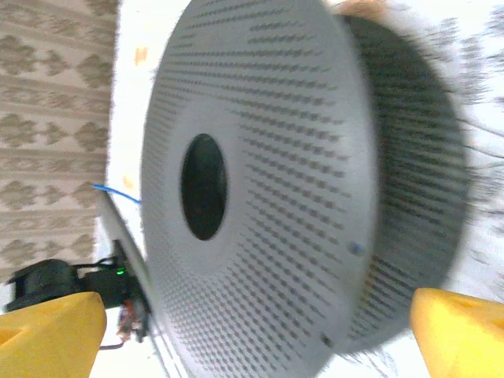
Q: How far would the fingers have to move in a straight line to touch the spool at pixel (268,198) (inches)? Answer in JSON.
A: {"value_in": 1.5}
